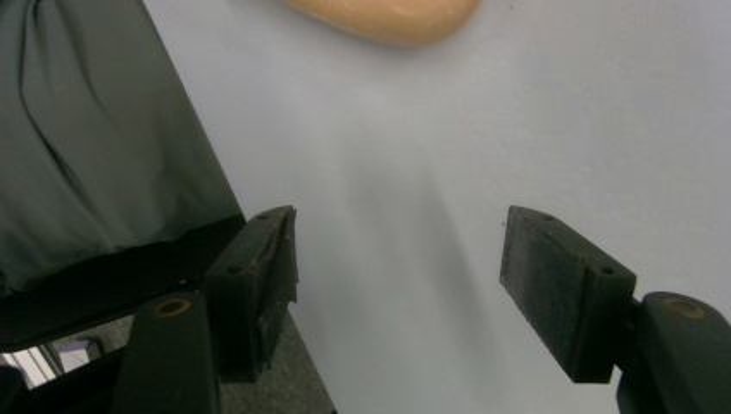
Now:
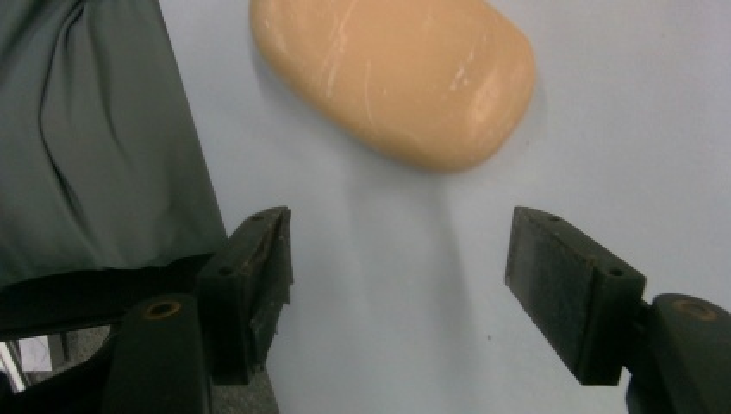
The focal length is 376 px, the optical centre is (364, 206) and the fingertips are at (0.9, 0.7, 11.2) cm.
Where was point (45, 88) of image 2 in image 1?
[22, 62]
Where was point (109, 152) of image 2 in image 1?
[96, 119]
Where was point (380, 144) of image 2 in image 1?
[353, 21]
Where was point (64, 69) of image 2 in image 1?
[37, 39]
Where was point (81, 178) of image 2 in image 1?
[74, 151]
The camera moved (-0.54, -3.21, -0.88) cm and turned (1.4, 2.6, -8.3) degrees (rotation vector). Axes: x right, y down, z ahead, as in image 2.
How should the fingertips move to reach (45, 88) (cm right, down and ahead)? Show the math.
In image 1: (22, 62)
Lens distortion: small
Without the rotation = (22, 62) rotated by (-1.4, -2.6, 8.3) degrees = (19, 16)
Parallax in y = 16 - 88 = -72 px
Pixels from centre = 16 - 206 = -190 px
Depth = (focal length * move down - pixels from centre * move ahead) / parallax = (376 * (-3.21) - (-190) * (-0.88)) / (-72) = (-1206.96 - 167.2) / (-72) = -1374.16 / (-72) = 19.1 cm
Right of the camera ≈ -16.4 cm
Down from the camera ≈ -6.1 cm
From the fingertips = (right, down, depth) - fingertips = (-16.4, -6.1, 19.1) - (0.9, 0.7, 11.2) = (-17.3, -6.8, 7.9) cm
If I closed now, would that point be between the fingertips? no
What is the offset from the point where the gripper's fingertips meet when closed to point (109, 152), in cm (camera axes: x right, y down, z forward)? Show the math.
In image 1: (96, 119)
Lens distortion: small
Without the rotation = (96, 119) rotated by (-1.4, -2.6, 8.3) degrees = (87, 86)
Parallax in y = 86 - 152 = -66 px
Pixels from centre = 86 - 206 = -120 px
Depth = (focal length * move down - pixels from centre * move ahead) / parallax = (376 * (-3.21) - (-120) * (-0.88)) / (-66) = (-1206.96 - 105.6) / (-66) = -1312.56 / (-66) = 19.9 cm
Right of the camera = (x - centre x) * depth / focal length = (109 - 364) * 19.9 / 376 = -13.5 cm
Down from the camera = (y - centre y) * depth / focal length = (152 - 206) * 19.9 / 376 = -2.9 cm
From the fingertips = (right, down, depth) - fingertips = (-13.5, -2.9, 19.9) - (0.9, 0.7, 11.2) = (-14.4, -3.6, 8.7) cm
If I closed now, would that point be between the fingertips? no
